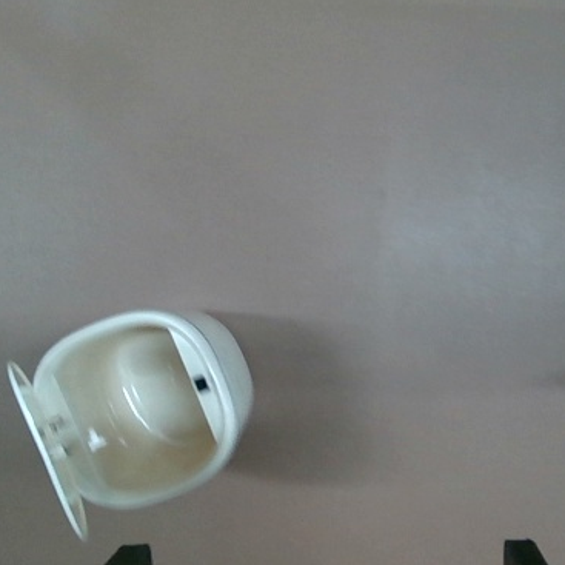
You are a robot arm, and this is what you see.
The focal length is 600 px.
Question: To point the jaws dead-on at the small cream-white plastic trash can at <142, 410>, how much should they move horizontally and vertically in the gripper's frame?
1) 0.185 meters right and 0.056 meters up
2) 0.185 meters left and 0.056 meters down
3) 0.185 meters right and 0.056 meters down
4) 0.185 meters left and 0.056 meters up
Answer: 2

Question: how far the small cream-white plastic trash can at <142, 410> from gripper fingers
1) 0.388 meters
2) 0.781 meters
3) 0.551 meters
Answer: 1

